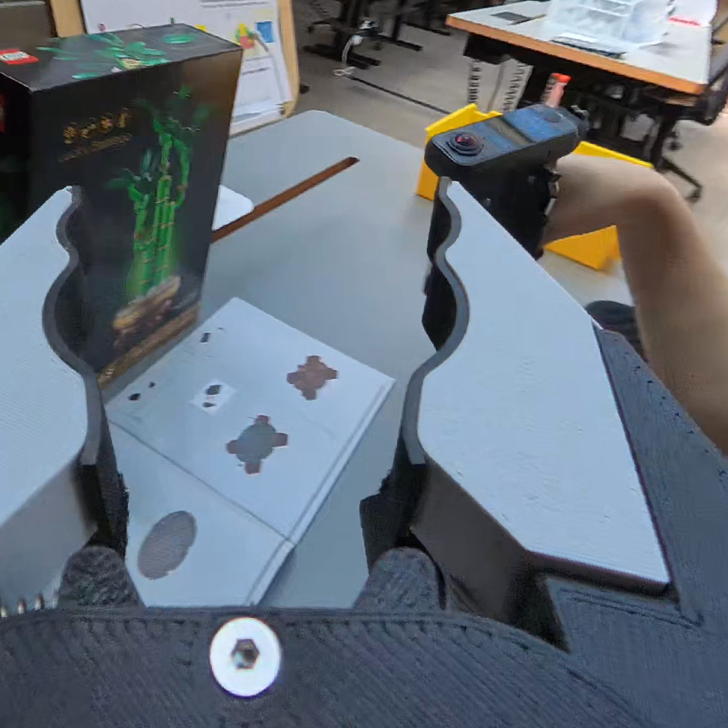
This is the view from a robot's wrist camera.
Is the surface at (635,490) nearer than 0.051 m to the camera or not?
No
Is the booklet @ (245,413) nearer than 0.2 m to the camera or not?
No
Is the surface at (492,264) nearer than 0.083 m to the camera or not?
No
